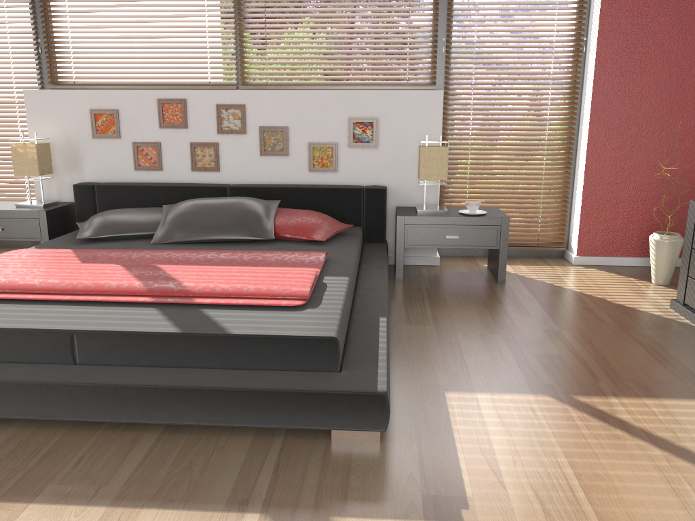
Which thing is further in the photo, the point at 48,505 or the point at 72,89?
the point at 72,89

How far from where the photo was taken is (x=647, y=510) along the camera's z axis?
163cm

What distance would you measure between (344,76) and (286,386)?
115 inches

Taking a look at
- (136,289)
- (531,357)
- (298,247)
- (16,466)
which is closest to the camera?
(16,466)

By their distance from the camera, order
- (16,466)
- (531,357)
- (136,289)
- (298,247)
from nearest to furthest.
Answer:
(16,466) < (136,289) < (531,357) < (298,247)

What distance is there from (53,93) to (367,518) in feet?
12.5

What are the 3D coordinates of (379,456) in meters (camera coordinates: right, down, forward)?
(0.10, 0.61, 1.88)

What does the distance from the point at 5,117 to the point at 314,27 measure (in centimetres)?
242

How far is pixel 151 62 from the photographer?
4.35m

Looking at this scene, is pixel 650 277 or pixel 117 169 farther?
pixel 117 169

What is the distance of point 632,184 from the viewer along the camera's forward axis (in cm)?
417

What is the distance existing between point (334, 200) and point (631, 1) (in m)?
2.32

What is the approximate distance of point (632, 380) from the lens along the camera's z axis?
243cm

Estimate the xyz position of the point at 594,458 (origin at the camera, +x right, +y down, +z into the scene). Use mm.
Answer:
(767, 617, 1872)

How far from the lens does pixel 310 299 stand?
244 centimetres

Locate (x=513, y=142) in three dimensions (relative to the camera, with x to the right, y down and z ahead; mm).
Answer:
(1198, -855, 4344)

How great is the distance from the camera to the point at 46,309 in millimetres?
2303

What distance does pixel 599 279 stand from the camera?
3.94m

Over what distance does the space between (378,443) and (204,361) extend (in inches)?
25.6

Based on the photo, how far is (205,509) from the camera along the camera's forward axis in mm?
1625

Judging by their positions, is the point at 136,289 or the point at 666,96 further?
the point at 666,96

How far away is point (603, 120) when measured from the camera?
4.08 metres

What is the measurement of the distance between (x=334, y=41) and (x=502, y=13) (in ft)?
3.84
